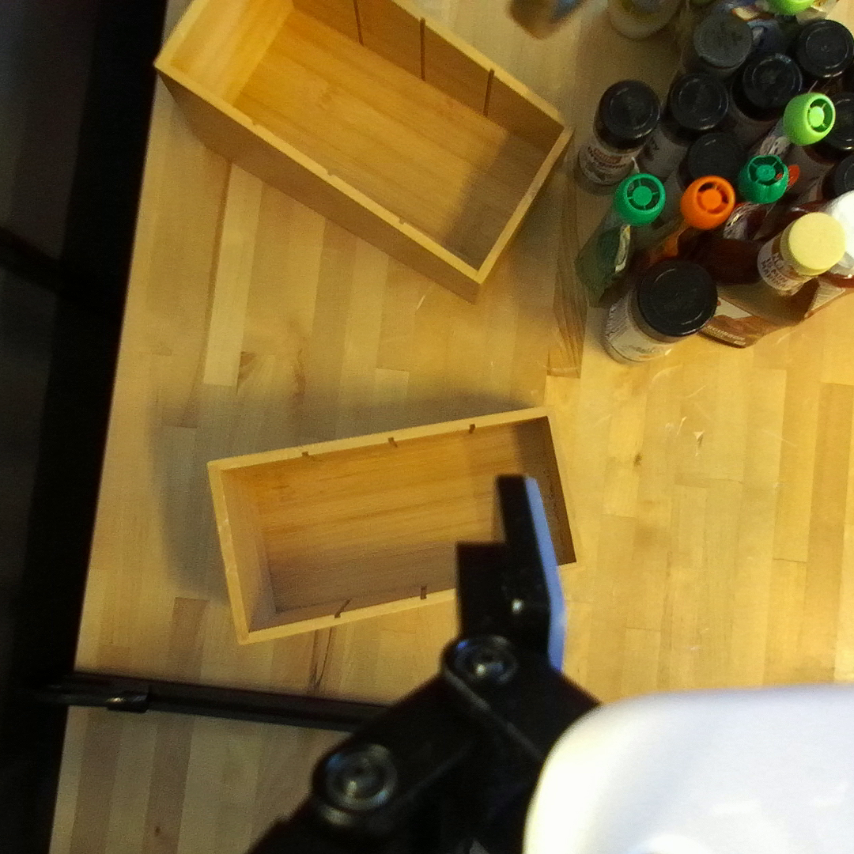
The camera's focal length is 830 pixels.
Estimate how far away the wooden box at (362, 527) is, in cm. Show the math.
Actual span ≈ 26.5 cm
Edge pixels: (222, 553), (561, 492)
Apparent span = √((561 - 222)² + (553 - 492)²) = 344 px
Depth = focal length · actual span / apparent span = 830 · 26.5 / 344 = 63.9 cm
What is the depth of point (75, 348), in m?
0.905
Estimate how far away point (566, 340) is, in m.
0.688
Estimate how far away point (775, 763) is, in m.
0.073
